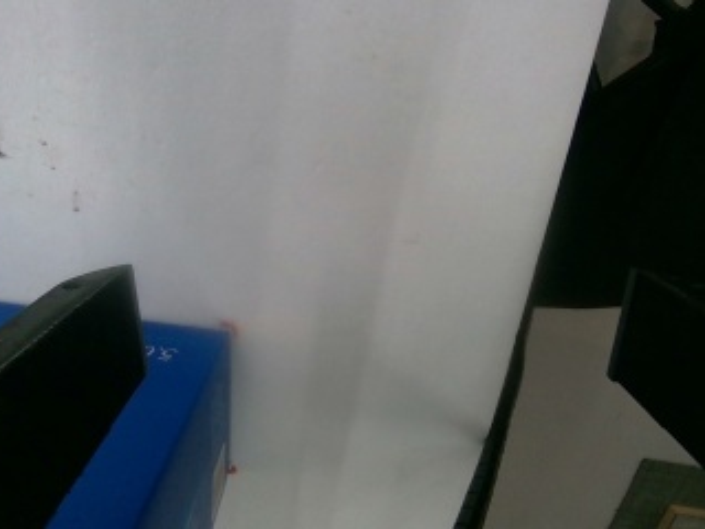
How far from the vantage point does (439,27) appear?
191mm

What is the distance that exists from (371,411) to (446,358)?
5.0 cm

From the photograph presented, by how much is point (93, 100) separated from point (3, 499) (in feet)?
0.61

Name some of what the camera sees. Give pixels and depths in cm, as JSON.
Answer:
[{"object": "white sheet", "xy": [300, 166], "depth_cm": 21.0}, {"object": "blue box", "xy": [181, 439], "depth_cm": 17.0}]

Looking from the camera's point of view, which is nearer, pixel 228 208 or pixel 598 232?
pixel 228 208

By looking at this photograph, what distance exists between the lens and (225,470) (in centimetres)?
26.3

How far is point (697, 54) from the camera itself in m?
0.34

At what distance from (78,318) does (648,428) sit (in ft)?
3.82

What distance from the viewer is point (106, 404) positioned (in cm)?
8.4

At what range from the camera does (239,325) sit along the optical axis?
23.8cm

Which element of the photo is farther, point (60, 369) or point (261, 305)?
point (261, 305)

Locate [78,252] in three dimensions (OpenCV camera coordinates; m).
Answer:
(-0.134, -0.006, 0.224)

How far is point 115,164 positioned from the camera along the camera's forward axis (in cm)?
20.9

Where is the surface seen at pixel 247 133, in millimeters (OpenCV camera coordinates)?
(-46, -57, 205)

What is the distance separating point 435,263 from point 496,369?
0.07 m

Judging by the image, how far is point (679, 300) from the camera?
82 mm

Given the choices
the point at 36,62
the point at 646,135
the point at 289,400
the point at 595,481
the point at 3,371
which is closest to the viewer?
the point at 3,371

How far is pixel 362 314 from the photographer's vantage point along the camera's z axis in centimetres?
23.6
